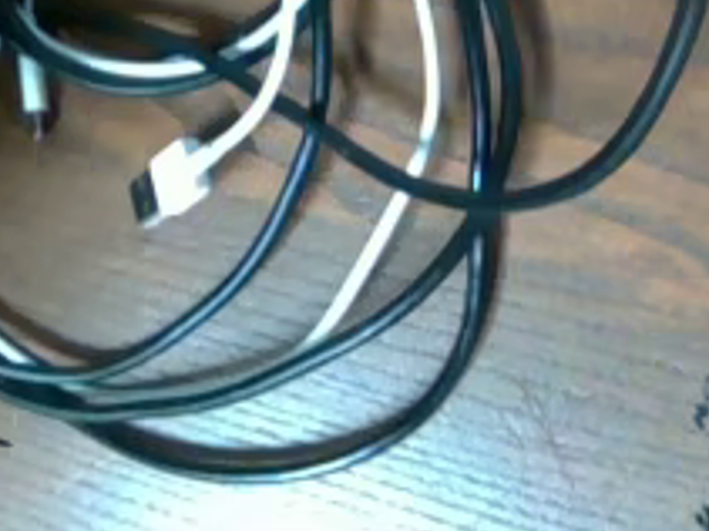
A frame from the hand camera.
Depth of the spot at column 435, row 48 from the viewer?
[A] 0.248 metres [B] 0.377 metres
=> A
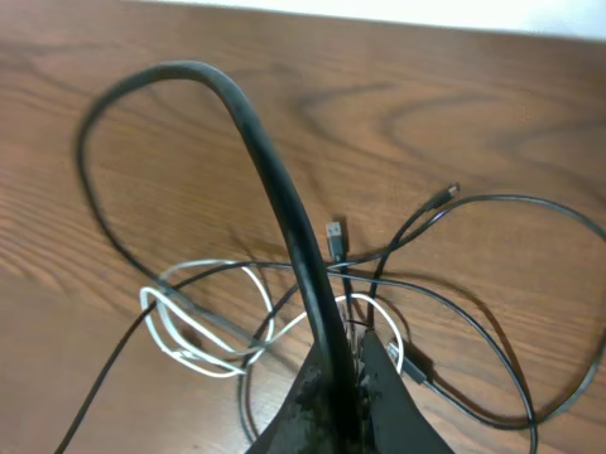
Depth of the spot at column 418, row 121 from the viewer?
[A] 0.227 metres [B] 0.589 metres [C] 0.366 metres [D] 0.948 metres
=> C
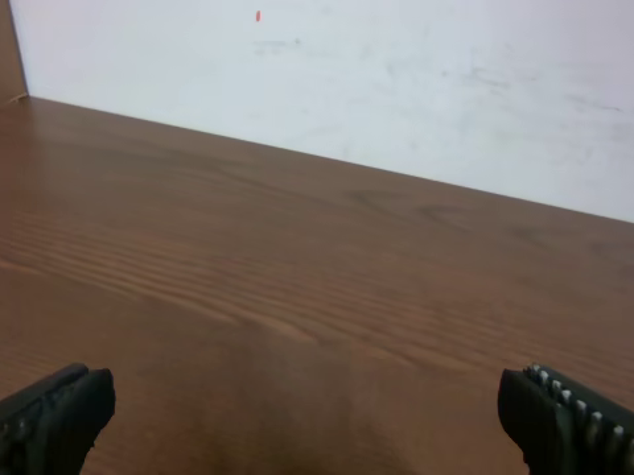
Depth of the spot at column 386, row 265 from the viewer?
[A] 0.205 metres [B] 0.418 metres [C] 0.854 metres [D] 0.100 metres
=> B
